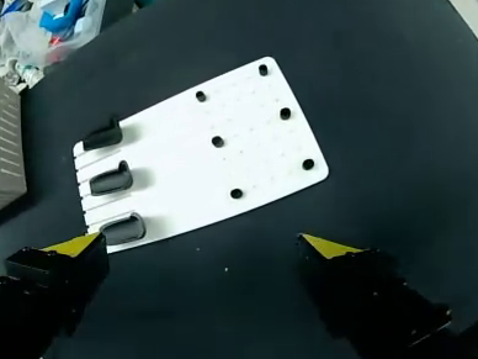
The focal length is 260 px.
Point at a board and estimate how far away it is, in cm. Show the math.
Location: (208, 147)
Opposite edges: (166, 100), (218, 221)
Size in pixels = sqrt((218 - 166)**2 + (221 - 100)**2) = 132 px
Real size ~ 15.8 cm
Depth = focal length * real size / size in pixels = 260 * 15.8 / 132 = 31.1 cm
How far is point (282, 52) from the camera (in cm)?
30.6
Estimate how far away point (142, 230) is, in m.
0.257
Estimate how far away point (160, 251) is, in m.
0.284
